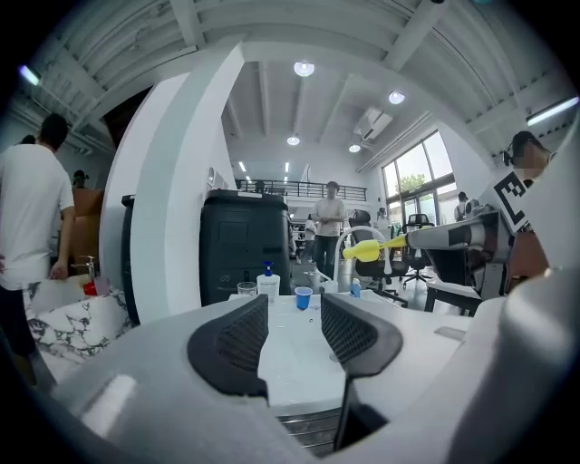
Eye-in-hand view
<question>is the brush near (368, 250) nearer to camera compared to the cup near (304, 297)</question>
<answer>yes</answer>
